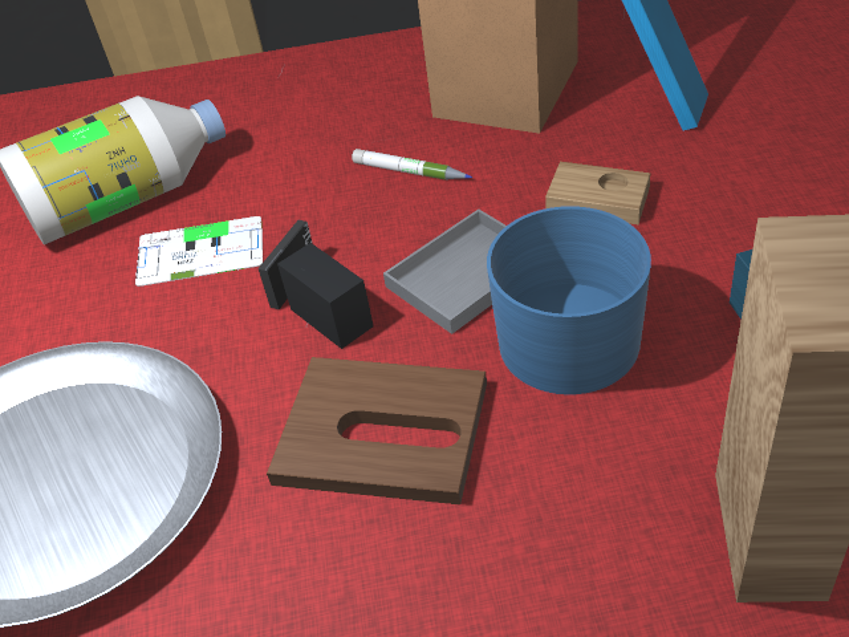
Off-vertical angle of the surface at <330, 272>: 90°
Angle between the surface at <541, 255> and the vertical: 3°
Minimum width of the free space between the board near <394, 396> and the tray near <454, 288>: 0.038 metres
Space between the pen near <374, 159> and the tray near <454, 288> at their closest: 0.045 metres
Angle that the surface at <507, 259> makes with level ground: 88°
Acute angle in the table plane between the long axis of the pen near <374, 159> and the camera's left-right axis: 24°
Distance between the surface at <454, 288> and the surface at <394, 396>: 0.103 metres
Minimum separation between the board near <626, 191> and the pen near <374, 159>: 0.061 metres
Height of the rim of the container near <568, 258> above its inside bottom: 0.060 metres
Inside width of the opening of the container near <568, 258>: 0.089 metres
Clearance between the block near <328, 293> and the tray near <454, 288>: 0.029 metres
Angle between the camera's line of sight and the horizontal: 45°
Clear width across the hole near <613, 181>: 0.021 metres
